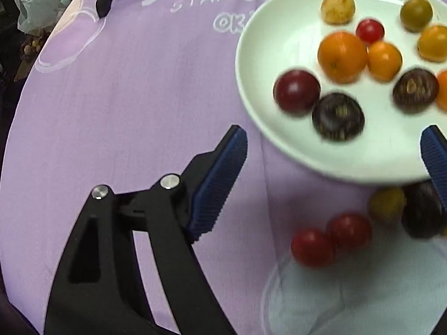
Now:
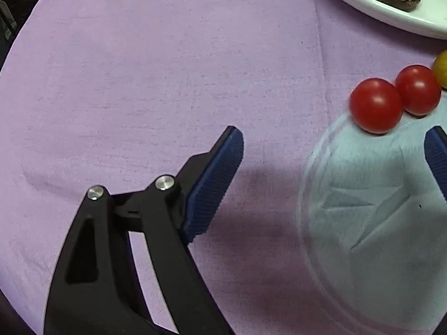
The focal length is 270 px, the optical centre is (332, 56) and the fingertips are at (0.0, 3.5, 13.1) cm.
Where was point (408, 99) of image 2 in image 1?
[340, 242]
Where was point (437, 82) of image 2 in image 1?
[369, 223]
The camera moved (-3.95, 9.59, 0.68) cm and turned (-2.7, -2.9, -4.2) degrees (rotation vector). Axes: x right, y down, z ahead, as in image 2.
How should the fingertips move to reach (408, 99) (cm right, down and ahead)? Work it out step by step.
Same point in image 1: (340, 242)
Lens distortion: too large to triangulate
Depth ~ 15.0 cm
Right of the camera ~ 4.4 cm
Down from the camera ~ 2.5 cm
Offset = (right, down, depth) - fingertips = (4.4, 2.5, 15.0) - (0.0, 3.5, 13.1) = (4.4, -1.0, 1.9) cm
If I closed now, would that point be between the fingertips? no
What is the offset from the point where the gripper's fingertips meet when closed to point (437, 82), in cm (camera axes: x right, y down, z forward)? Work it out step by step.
Same point in image 1: (369, 223)
Lens distortion: too large to triangulate
Depth ~ 15.4 cm
Right of the camera ~ 6.4 cm
Down from the camera ~ 1.6 cm
Offset = (right, down, depth) - fingertips = (6.4, 1.6, 15.4) - (0.0, 3.5, 13.1) = (6.4, -1.9, 2.3) cm
If I closed now, would that point be between the fingertips? no
